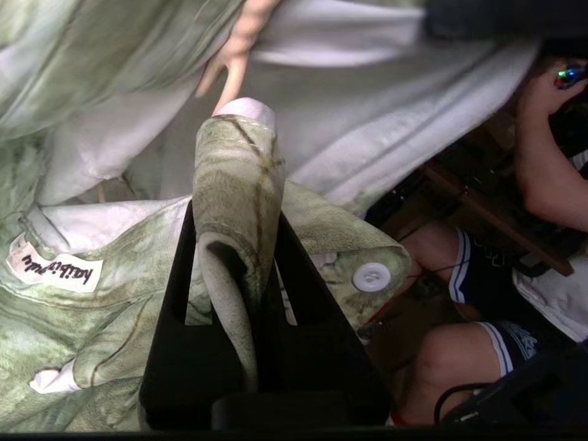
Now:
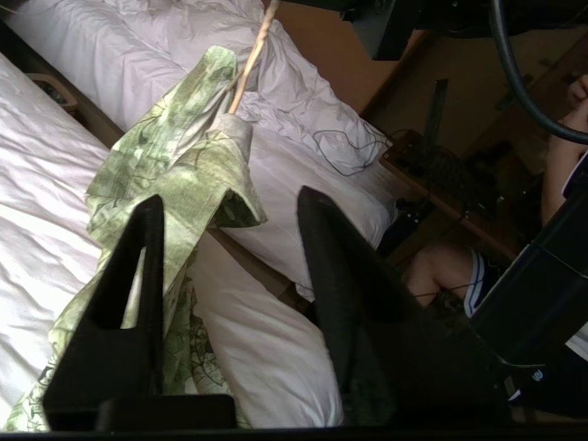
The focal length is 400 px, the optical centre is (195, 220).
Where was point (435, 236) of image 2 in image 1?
[420, 214]
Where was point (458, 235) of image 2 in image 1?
[445, 213]
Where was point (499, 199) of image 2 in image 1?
[491, 172]
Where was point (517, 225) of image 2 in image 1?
[513, 201]
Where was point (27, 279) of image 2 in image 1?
out of view
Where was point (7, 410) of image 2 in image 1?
out of view
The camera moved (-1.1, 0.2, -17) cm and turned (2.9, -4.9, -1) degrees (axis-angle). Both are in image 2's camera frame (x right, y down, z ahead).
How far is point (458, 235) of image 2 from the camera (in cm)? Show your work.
Match in image 1: (445, 213)
Lens distortion: small
Without the rotation = (445, 213) rotated by (-2.9, 4.9, 1) degrees = (495, 238)
Parallax in x = 495 − 458 = 37 px
Pixels from centre = 495 − 195 = 300 px
Depth = (focal length × move right − pixels from centre × move ahead) ÷ parallax = (400 × (-1.1) − 300 × (-17)) ÷ 37 = (-440 − (-5100)) ÷ 37 = 4660 ÷ 37 = 125.9 cm
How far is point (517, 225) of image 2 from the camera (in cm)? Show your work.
Match in image 1: (513, 201)
Lens distortion: small
Without the rotation = (513, 201) rotated by (-2.9, 4.9, 1) degrees = (573, 227)
Parallax in x = 573 − 517 = 56 px
Pixels from centre = 573 − 195 = 378 px
Depth = (focal length × move right − pixels from centre × move ahead) ÷ parallax = (400 × (-1.1) − 378 × (-17)) ÷ 56 = (-440 − (-6426)) ÷ 56 = 5986 ÷ 56 = 106.9 cm
